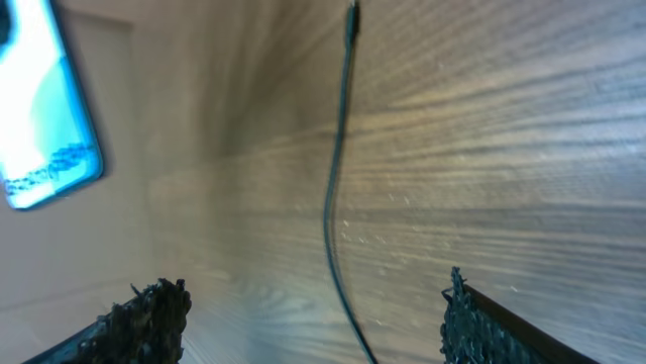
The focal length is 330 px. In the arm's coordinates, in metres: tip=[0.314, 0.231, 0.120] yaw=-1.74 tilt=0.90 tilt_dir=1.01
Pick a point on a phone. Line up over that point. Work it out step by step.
Phone: at (50, 152)
Going straight down, the gripper lands at: (499, 225)
Error right in the picture ≈ -0.130 m
Error up in the picture ≈ 0.040 m
Picture right, in the arm's axes = (cos(yaw), sin(yaw)) = (cos(-1.74), sin(-1.74)) = (-0.168, -0.986)
Picture up, in the arm's axes = (-sin(yaw), cos(yaw)) = (0.986, -0.168)
Move = error right × picture right + error up × picture up = -0.130 × (-0.168, -0.986) + 0.040 × (0.986, -0.168) = (0.061, 0.121) m
Target = tip + move = (0.314, 0.231) + (0.061, 0.121) = (0.375, 0.352) m
Length of the move = √(0.061² + 0.121²) = 0.136 m
Already lined up (within 0.02 m)? 0.136 ≥ 0.02, so no
